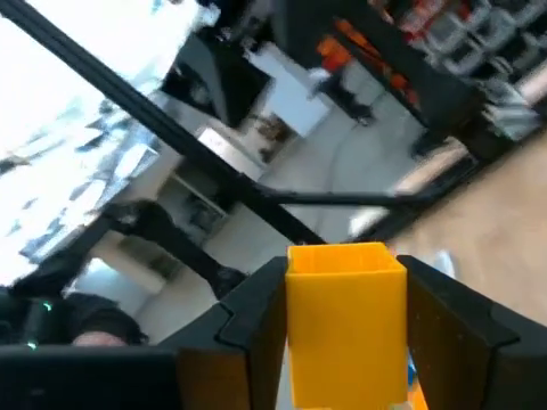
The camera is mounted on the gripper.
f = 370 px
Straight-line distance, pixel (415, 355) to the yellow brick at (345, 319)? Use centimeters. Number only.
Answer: 1.9
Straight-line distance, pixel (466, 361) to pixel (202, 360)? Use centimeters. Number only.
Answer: 4.8
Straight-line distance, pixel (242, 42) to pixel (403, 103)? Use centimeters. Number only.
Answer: 259.7
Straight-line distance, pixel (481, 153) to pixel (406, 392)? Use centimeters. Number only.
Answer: 57.5
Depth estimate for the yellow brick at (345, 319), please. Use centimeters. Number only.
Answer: 9.1
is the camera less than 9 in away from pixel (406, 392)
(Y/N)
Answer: Y
